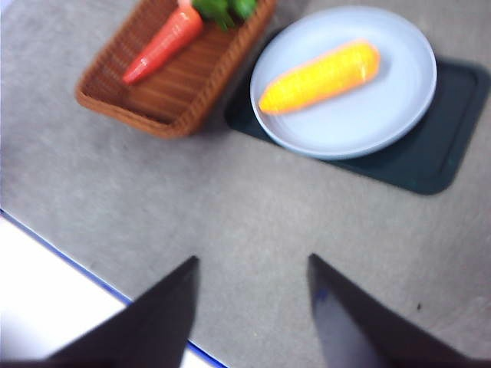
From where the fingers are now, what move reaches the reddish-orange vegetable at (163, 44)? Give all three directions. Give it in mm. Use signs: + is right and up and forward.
-118, +76, +392

